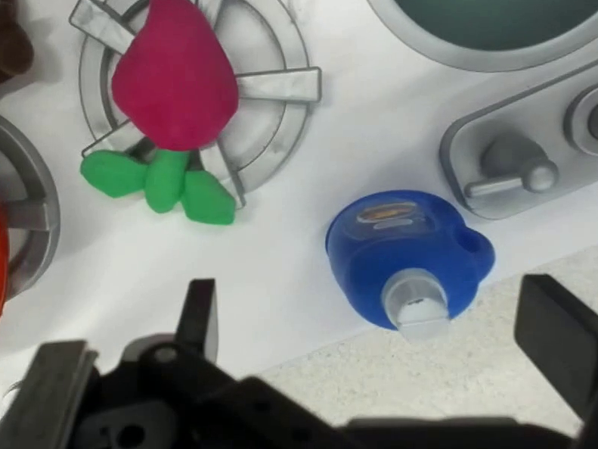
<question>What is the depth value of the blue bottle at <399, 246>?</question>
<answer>24.8 cm</answer>
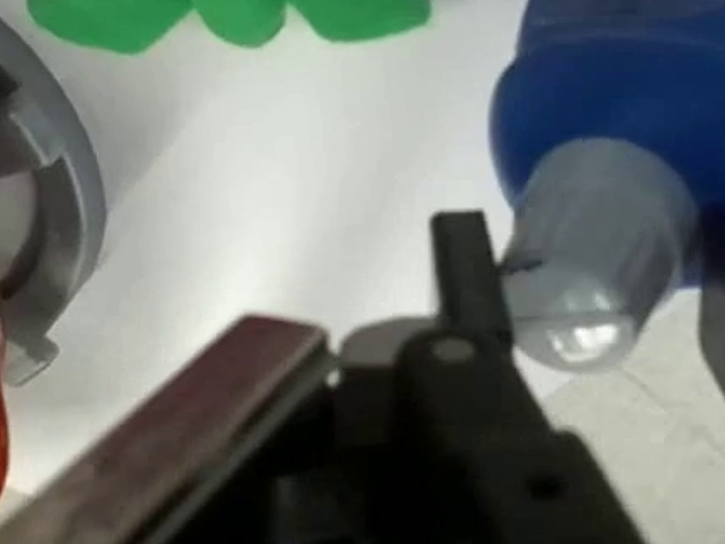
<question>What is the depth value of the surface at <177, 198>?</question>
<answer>34.8 cm</answer>
